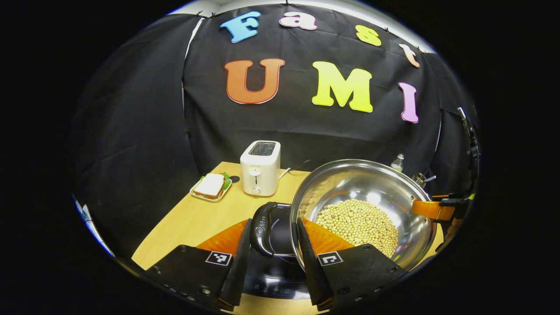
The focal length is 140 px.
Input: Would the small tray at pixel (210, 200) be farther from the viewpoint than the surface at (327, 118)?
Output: no
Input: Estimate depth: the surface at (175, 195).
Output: 634 mm
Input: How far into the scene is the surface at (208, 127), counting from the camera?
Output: 703 mm
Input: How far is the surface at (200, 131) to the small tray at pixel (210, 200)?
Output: 492 mm
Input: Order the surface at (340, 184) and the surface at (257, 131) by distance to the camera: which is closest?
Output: the surface at (340, 184)
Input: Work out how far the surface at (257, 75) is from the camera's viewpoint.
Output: 591 mm
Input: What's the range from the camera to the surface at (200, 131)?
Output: 701 mm
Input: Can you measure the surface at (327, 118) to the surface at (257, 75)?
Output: 446 mm
